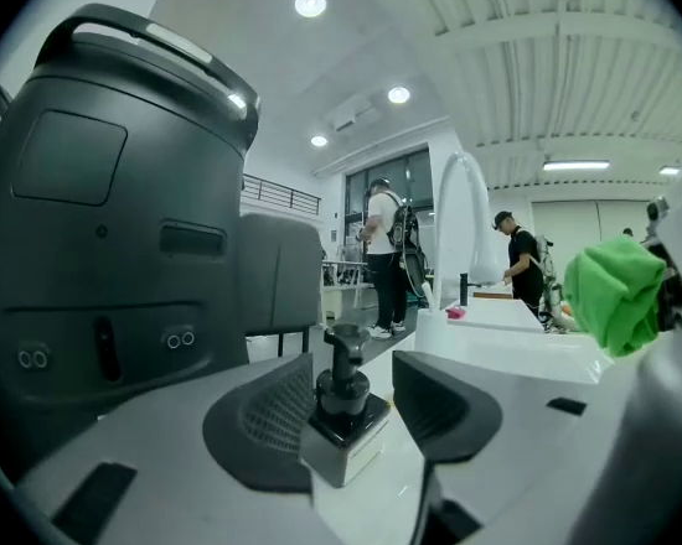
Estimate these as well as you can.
Q: Please report the distance between the lens and the spot at (283, 167).
(A) 5.63 m
(B) 11.55 m
A: A
Q: Please report the distance between the lens and the spot at (396, 145).
(A) 4.72 m
(B) 9.91 m
A: A
Q: Please report the distance between the lens and the spot at (340, 186).
(A) 13.57 m
(B) 1.37 m
(C) 6.33 m
(D) 2.95 m
A: C
Q: Please report the distance between the lens and the spot at (262, 224).
(A) 0.81 m
(B) 0.37 m
(C) 0.55 m
A: C
Q: Please report the distance between the lens and the spot at (303, 95).
(A) 2.26 m
(B) 3.46 m
A: B
Q: Please report the distance between the lens and the spot at (370, 117).
(A) 7.02 m
(B) 4.06 m
(C) 2.35 m
A: B
Q: Depth of the spot at (358, 196) from the viewer?
(A) 6.15 m
(B) 3.47 m
A: A
